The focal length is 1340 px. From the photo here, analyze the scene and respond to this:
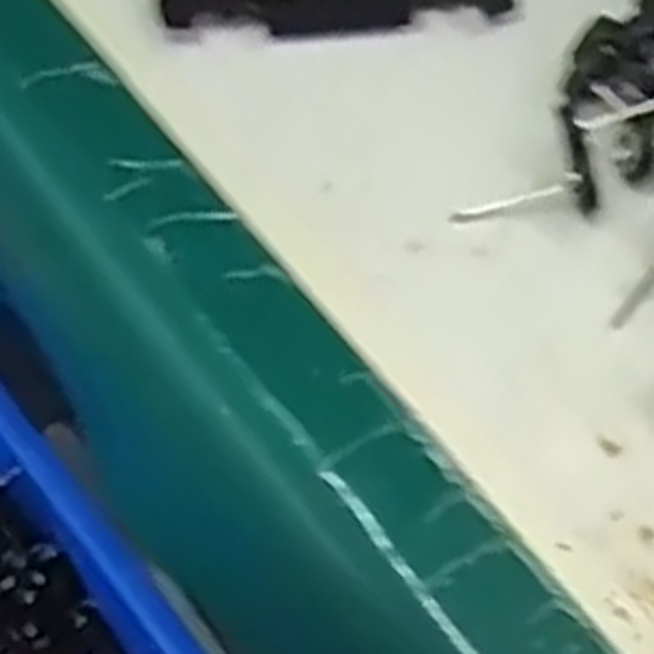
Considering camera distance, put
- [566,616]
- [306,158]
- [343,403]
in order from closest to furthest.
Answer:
[566,616]
[343,403]
[306,158]

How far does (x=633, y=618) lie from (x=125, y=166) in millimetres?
211

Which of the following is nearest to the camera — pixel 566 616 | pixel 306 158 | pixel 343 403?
pixel 566 616

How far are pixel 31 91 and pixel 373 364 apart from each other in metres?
0.15

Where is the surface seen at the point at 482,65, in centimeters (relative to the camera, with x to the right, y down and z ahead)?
(5.4, -9.1, 46.3)

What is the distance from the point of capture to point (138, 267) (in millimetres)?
427

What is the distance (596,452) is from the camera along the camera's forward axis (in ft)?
1.23

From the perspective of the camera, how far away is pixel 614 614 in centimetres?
35.0

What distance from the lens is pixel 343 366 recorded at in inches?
15.60

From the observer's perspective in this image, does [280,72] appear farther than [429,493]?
Yes

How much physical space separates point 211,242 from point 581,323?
117 millimetres

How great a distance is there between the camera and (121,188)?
43.1 centimetres

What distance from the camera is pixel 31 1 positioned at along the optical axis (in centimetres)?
47.0

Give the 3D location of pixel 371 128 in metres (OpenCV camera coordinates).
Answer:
(0.015, -0.067, 0.448)

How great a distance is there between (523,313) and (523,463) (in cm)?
5.3

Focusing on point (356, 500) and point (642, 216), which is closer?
point (356, 500)

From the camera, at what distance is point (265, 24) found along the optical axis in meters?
0.47

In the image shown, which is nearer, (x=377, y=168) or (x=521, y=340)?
(x=521, y=340)

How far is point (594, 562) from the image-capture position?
1.170 feet

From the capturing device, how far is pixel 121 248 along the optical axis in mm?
430

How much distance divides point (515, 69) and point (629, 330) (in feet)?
0.36

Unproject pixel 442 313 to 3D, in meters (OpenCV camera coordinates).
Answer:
(0.035, -0.004, 0.407)
